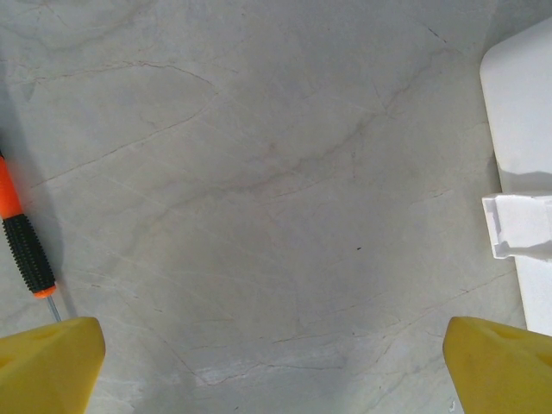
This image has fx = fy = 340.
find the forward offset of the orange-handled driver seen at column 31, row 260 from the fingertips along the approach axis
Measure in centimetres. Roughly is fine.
8 cm
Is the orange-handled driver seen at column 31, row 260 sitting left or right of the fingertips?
left
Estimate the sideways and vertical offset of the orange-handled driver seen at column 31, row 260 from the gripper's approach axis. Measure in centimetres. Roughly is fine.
13 cm left and 3 cm down
